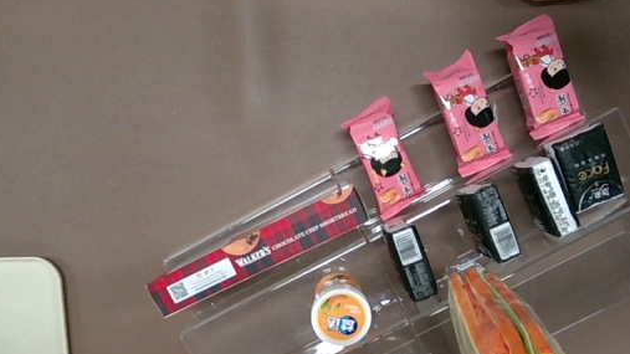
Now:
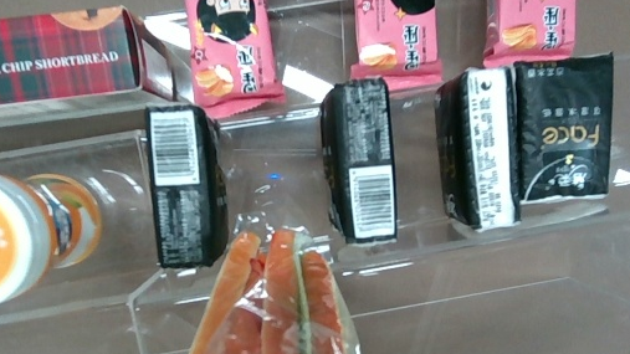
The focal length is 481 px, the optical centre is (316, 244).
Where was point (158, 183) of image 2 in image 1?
[403, 264]
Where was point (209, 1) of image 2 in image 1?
[376, 159]
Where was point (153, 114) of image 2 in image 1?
[393, 235]
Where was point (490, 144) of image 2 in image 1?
[553, 196]
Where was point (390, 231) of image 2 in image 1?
[517, 252]
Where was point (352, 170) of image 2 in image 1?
[491, 230]
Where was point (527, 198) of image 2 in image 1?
[580, 209]
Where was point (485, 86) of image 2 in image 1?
[542, 170]
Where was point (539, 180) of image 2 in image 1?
[584, 199]
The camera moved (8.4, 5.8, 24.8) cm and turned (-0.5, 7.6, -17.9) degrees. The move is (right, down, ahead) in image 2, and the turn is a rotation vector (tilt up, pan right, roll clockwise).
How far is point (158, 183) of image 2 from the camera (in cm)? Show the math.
Same point in image 1: (403, 264)
Lens distortion: small
With the camera's turn undone = (403, 264) rotated by (0.5, -7.6, 17.9) degrees = (330, 275)
Parallax in x = 330 - 158 = 172 px
Pixels from centre = 330 - 316 = 14 px
Depth = (focal length * move right - pixels from centre * move ahead) / parallax = (481 * 8.4 - 14 * 24.8) / 172 = (4040.4 - 347.2) / 172 = 3693.2 / 172 = 21.5 cm
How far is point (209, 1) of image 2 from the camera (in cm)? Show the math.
Same point in image 1: (376, 159)
Lens distortion: small
With the camera's turn undone = (376, 159) rotated by (0.5, -7.6, 17.9) degrees = (337, 168)
Parallax in y = 168 - 1 = 167 px
Pixels from centre = 168 - 244 = -76 px
Depth = (focal length * move down - pixels from centre * move ahead) / parallax = (481 * 5.8 - (-76) * 24.8) / 167 = (2789.8 - (-1884.8)) / 167 = 4674.6 / 167 = 28.0 cm
